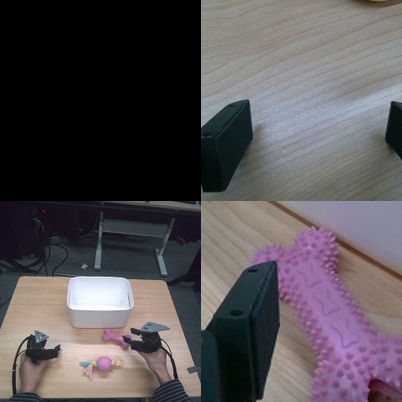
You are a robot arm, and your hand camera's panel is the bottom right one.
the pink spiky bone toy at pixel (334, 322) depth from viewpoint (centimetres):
16.1
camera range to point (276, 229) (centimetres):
24.1
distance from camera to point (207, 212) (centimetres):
26.1
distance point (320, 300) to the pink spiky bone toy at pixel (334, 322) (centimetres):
1.5
